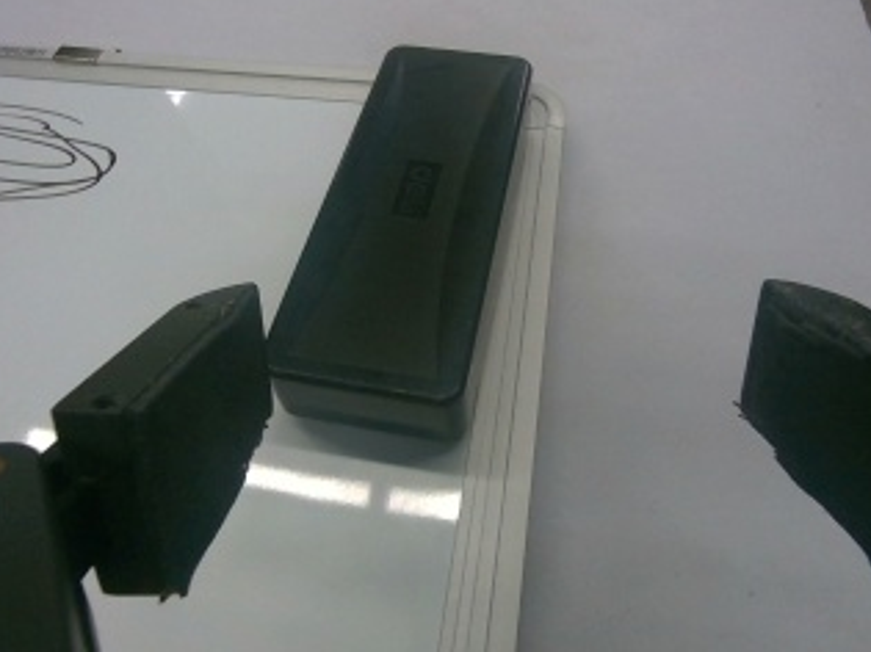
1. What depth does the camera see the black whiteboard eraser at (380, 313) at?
147 mm
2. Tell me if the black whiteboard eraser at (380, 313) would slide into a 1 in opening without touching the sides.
no
